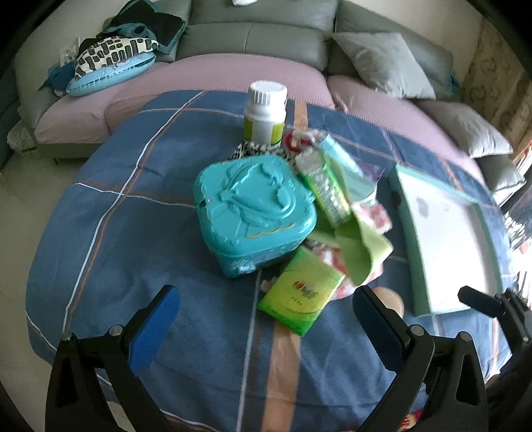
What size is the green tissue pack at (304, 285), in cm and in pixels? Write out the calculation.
Physical span ≈ 6.0 cm
Opposite edges: (280, 322), (321, 261)
Apparent span = sqrt((321 - 280)^2 + (322 - 261)^2) = 73 px
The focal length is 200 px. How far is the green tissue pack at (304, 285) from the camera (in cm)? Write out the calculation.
Depth = focal length * physical span / apparent span = 200 * 6.0 / 73 = 16.4 cm
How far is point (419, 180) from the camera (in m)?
0.276
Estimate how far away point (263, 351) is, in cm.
15.2
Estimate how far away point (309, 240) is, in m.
0.197
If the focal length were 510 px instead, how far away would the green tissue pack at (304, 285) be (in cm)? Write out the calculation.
Depth = focal length * physical span / apparent span = 510 * 6.0 / 73 = 41.9 cm
